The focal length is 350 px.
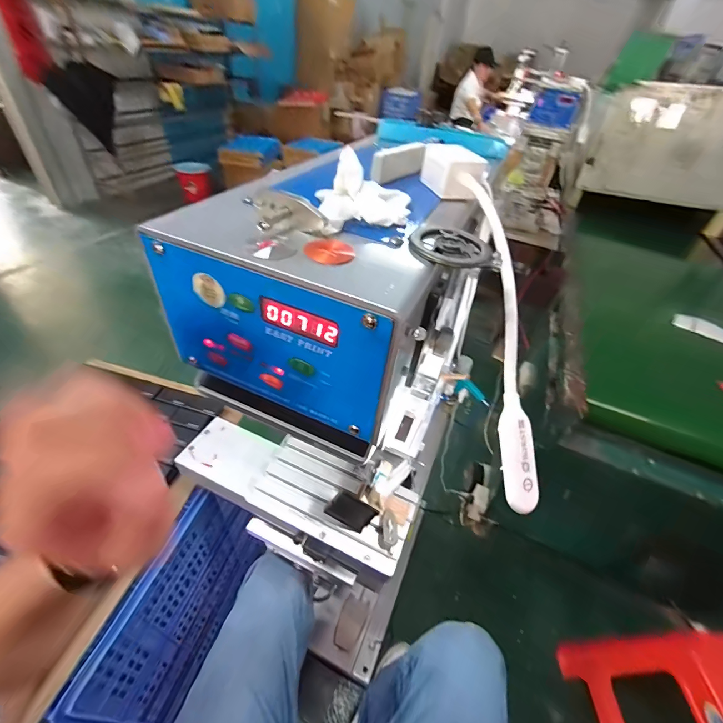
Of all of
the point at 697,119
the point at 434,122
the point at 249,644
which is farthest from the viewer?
the point at 697,119

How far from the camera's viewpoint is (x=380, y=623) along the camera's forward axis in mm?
1005

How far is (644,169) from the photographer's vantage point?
5.792 ft

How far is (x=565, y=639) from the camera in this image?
41.03 inches

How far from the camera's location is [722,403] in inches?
36.06

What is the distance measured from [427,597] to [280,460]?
0.98m

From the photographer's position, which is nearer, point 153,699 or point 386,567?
point 386,567

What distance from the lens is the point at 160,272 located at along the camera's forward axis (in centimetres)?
24.4

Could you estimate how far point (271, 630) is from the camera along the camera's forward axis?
54.8 cm

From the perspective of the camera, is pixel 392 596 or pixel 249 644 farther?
pixel 392 596

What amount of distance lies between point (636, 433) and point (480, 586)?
71.1 cm

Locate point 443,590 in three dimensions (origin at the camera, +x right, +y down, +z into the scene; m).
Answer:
(0.288, 0.800, 1.223)

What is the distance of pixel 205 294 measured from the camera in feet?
0.77

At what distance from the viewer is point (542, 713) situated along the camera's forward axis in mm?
995

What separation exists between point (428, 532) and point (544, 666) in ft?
1.56

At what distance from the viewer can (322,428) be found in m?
0.30

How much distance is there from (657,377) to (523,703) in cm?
105.0

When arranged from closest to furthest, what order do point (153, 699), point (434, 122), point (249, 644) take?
point (434, 122) < point (249, 644) < point (153, 699)

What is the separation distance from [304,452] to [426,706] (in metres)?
0.40

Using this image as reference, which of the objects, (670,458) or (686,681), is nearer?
(686,681)

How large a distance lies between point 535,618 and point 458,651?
2.634 ft

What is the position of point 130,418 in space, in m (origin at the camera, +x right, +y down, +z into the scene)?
(-0.114, 0.028, 0.173)

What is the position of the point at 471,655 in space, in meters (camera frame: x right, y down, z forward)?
(0.162, 0.432, 0.515)
